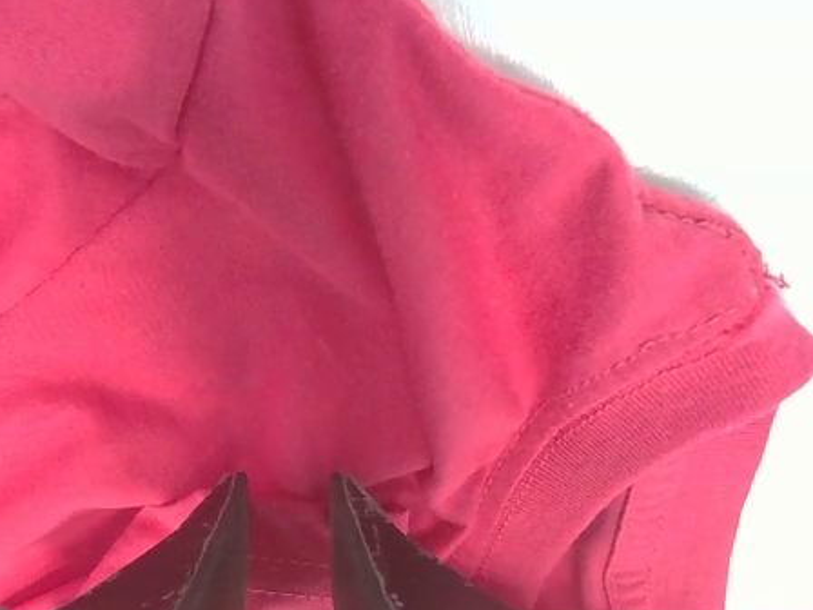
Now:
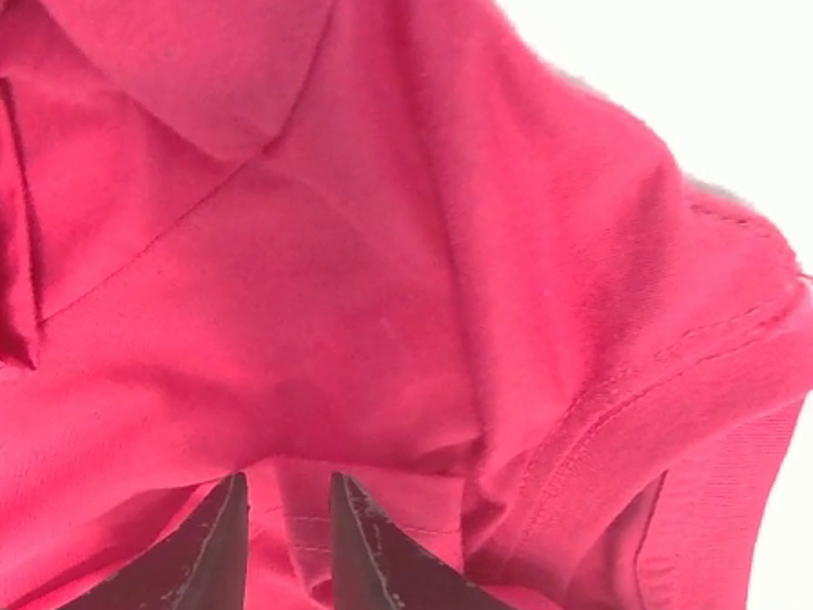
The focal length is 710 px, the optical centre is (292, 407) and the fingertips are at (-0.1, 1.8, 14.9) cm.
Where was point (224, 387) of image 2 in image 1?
[160, 406]
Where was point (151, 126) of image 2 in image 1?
[53, 131]
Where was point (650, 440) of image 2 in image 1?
[612, 454]
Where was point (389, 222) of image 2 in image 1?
[314, 233]
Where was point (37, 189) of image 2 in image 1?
out of view
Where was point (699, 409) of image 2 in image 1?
[663, 422]
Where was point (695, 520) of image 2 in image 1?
[666, 533]
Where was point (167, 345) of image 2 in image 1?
[98, 363]
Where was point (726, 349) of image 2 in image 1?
[689, 359]
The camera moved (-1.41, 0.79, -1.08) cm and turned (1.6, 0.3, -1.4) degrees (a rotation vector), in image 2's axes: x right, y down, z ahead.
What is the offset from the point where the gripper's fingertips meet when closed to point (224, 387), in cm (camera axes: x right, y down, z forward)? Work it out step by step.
Match in image 1: (160, 406)
Lens distortion: small
Without the rotation = (160, 406) rotated by (-1.6, -0.3, 1.4) degrees = (156, 423)
Parallax in x = 156 - 224 = -68 px
Pixels from centre = 156 - 292 = -136 px
Depth = (focal length · move right - pixels from centre · move ahead) / parallax = (710 · (-1.41) - (-136) · (-1.08)) / (-68) = (-1001.1 - 146.88) / (-68) = -1147.98 / (-68) = 16.9 cm
Right of the camera = (x - centre x) · depth / focal length = (224 - 292) · 16.9 / 710 = -1.6 cm
Down from the camera = (y - centre y) · depth / focal length = (387 - 407) · 16.9 / 710 = -0.5 cm
From the fingertips = (right, down, depth) - fingertips = (-1.6, -0.5, 16.9) - (-0.1, 1.8, 14.9) = (-1.5, -2.3, 2.0) cm
Between the fingers? no
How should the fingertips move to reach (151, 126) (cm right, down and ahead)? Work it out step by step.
Match in image 1: (53, 131)
Lens distortion: small
Without the rotation = (53, 131) rotated by (-1.6, -0.3, 1.4) degrees = (58, 147)
Parallax in x = 58 - 151 = -93 px
Pixels from centre = 58 - 292 = -234 px
Depth = (focal length · move right - pixels from centre · move ahead) / parallax = (710 · (-1.41) - (-234) · (-1.08)) / (-93) = (-1001.1 - 252.72) / (-93) = -1253.82 / (-93) = 13.5 cm
Right of the camera = (x - centre x) · depth / focal length = (151 - 292) · 13.5 / 710 = -2.7 cm
Down from the camera = (y - centre y) · depth / focal length = (126 - 407) · 13.5 / 710 = -5.3 cm
From the fingertips = (right, down, depth) - fingertips = (-2.7, -5.3, 13.5) - (-0.1, 1.8, 14.9) = (-2.6, -7.1, -1.4) cm
Between the fingers? no
